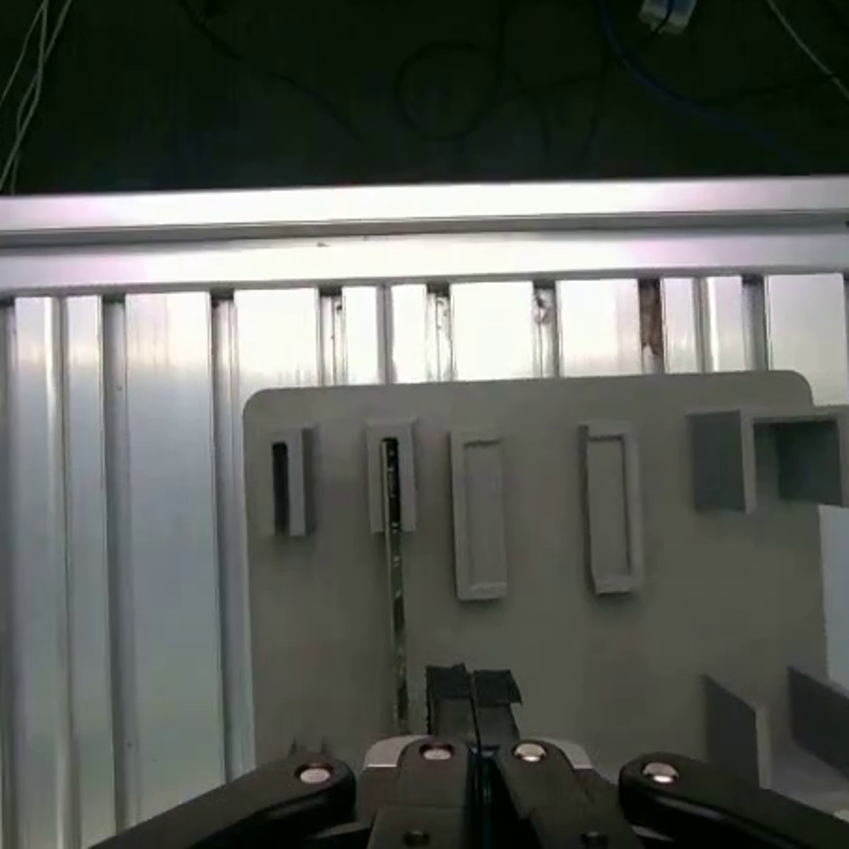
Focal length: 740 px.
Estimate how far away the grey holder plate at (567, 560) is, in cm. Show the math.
Real span ≈ 20.6 cm
Edge pixels: (252, 606), (820, 589)
Apparent span = √((820 - 252)² + (606 - 589)²) = 568 px
Distance = focal length × real span / apparent span = 740 × 20.6 / 568 = 26.8 cm
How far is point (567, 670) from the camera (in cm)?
26.4
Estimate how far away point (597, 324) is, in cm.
27.7
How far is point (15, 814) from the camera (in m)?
0.264
